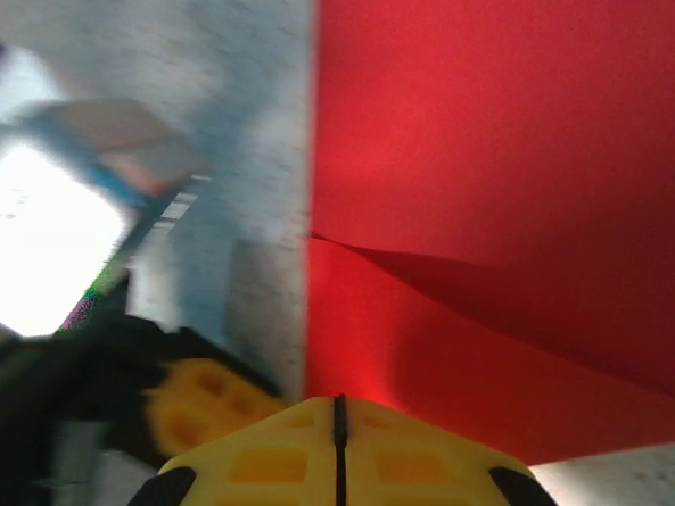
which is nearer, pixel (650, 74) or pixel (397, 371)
Pixel (650, 74).

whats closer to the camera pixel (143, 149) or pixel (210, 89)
Pixel (143, 149).

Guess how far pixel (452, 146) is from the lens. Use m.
0.093 m.

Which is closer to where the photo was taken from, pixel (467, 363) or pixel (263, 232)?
Pixel (467, 363).

